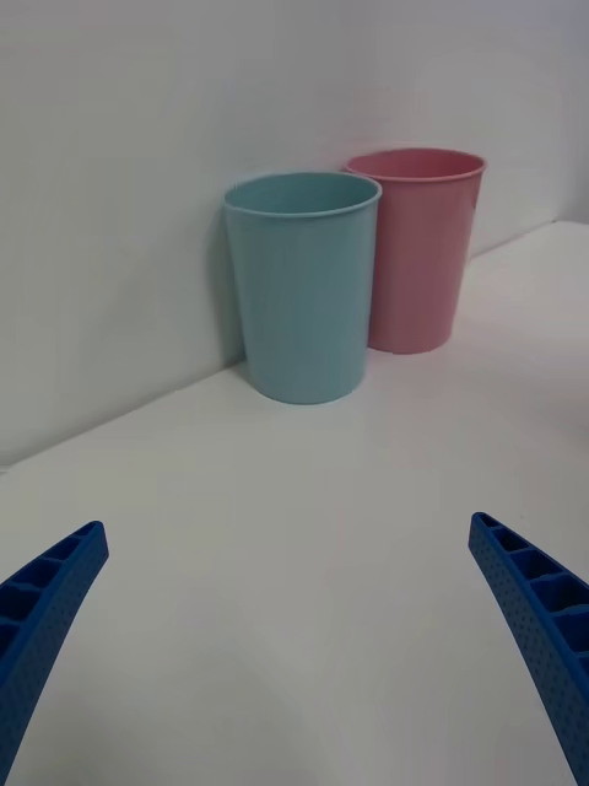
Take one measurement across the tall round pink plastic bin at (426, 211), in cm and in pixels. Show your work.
Physical size ≈ 25.9 cm
Edge pixels: (413, 149), (439, 345)
Size in pixels = √((439 - 413)² + (345 - 149)²) = 198 px
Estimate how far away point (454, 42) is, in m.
0.62
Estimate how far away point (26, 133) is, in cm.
39.9
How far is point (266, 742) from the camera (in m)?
0.30
